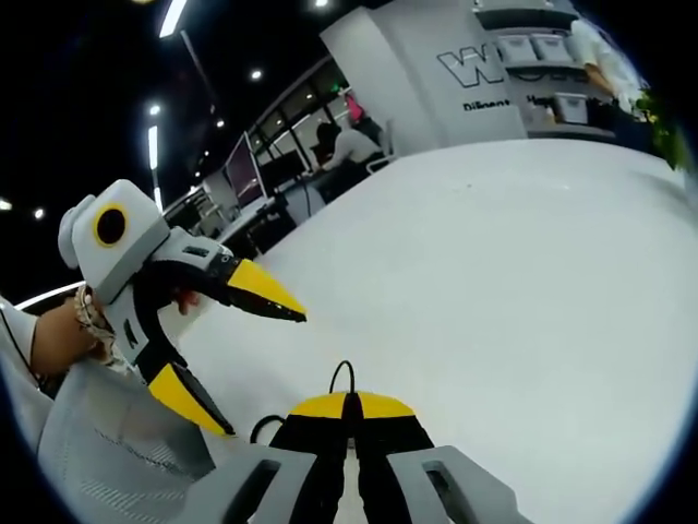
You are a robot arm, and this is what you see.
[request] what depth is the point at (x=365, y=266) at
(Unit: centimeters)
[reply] 32.2cm
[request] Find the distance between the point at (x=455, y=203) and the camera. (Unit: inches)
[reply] 14.4in
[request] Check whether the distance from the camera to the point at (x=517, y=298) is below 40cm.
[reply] yes
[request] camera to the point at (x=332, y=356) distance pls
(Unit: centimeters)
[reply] 21.3cm
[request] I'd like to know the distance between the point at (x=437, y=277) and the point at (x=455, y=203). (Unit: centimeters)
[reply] 20.3cm
